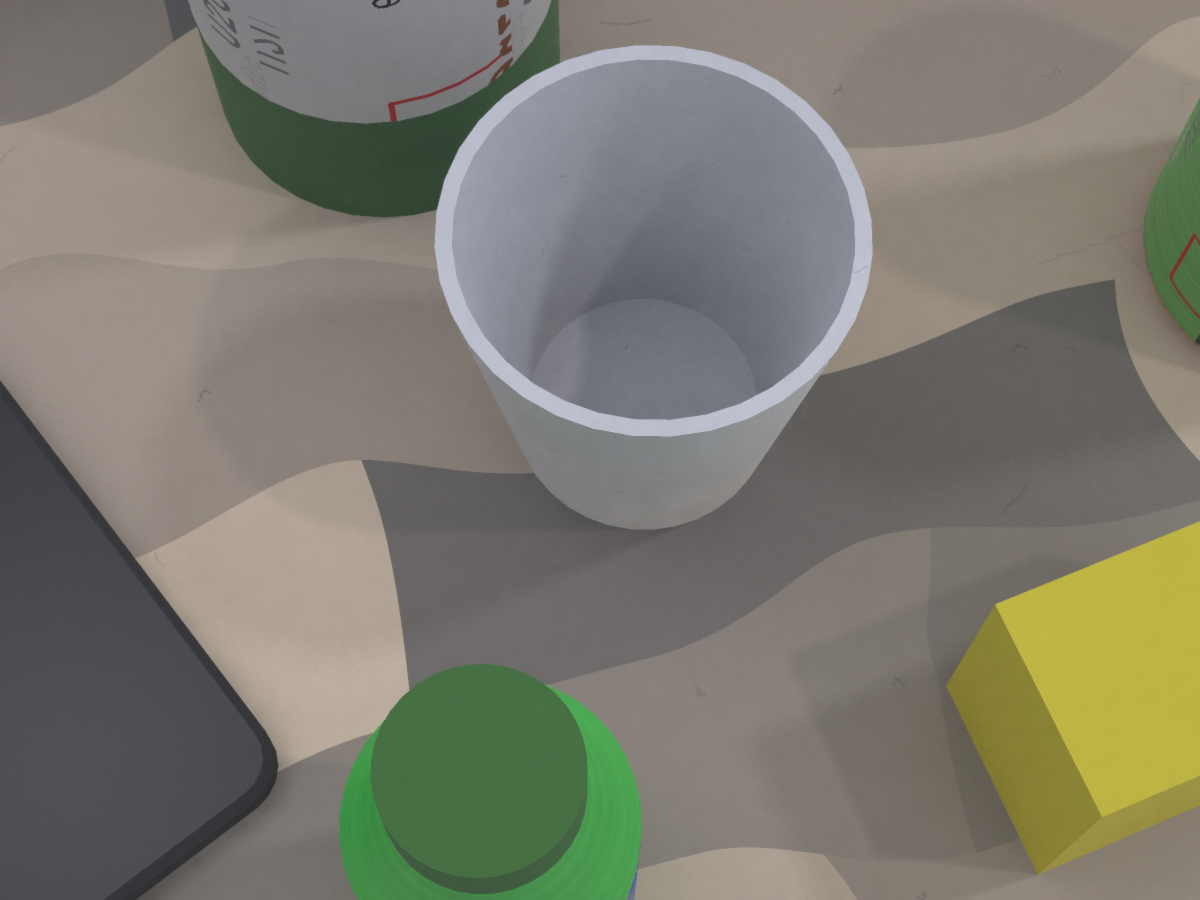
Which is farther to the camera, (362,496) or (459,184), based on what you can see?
(362,496)

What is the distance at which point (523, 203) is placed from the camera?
39.7cm

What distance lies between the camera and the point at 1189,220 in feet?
1.371

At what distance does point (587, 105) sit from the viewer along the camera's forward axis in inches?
15.18

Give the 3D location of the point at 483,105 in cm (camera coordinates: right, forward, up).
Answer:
(-2.4, 42.7, 7.0)

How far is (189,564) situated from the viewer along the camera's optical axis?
426mm

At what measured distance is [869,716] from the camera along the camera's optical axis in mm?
415

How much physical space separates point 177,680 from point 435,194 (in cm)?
11.7

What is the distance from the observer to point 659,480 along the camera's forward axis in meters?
0.384

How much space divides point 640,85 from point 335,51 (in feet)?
0.191

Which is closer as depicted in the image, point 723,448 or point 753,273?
point 723,448

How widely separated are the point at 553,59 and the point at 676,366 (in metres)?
0.072

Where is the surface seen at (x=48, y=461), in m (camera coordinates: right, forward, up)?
(-0.111, 0.425, -0.002)

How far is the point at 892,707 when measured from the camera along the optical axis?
16.37 inches

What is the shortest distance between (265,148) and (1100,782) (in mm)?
215

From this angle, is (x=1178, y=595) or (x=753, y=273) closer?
(x=1178, y=595)

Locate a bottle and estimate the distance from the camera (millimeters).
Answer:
(490,796), 289 millimeters

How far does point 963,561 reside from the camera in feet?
1.401
